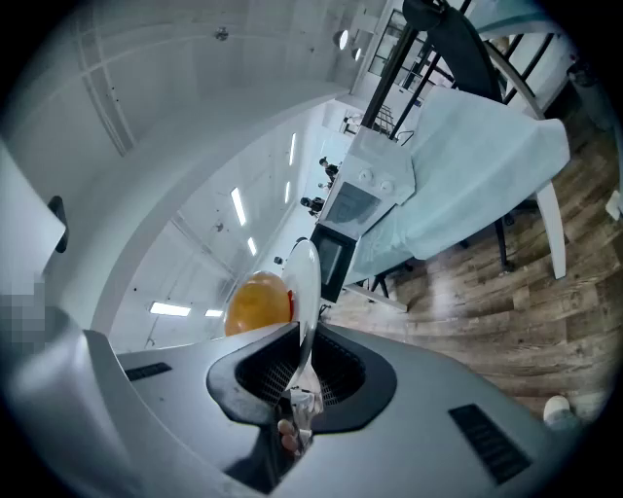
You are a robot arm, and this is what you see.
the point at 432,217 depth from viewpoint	12 in.
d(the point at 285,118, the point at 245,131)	39 in.
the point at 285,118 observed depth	73 in.
